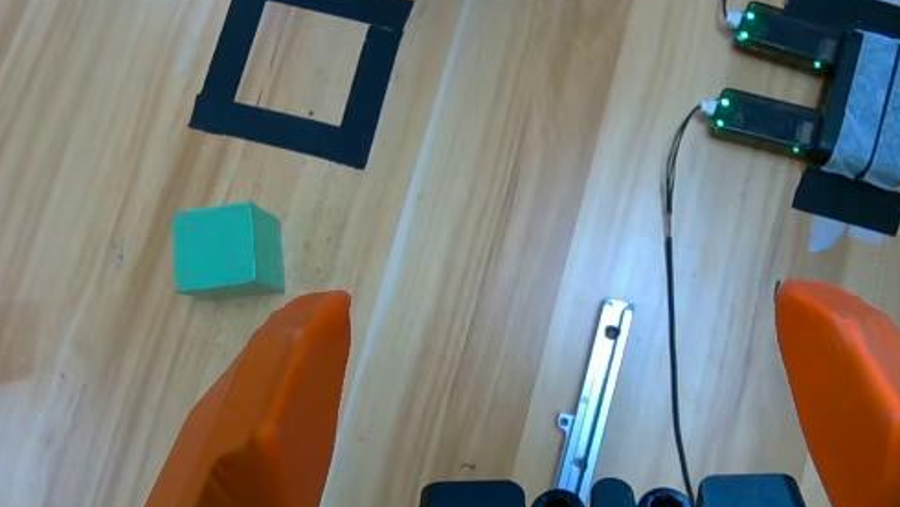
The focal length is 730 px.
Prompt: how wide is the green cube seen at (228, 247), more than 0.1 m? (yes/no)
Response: no

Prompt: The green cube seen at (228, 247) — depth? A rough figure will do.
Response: 0.35 m

